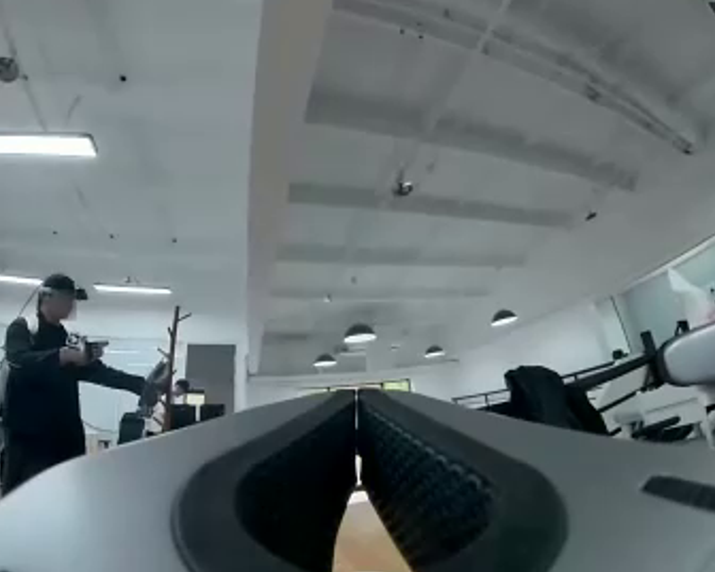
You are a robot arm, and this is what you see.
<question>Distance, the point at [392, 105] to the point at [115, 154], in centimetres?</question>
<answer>313.1 centimetres</answer>
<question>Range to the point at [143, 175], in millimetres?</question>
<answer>3318 millimetres</answer>
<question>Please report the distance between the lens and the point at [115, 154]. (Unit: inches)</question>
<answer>115.3 inches</answer>
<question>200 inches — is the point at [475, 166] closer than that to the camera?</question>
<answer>Yes</answer>
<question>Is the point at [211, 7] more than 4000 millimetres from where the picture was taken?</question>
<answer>No</answer>
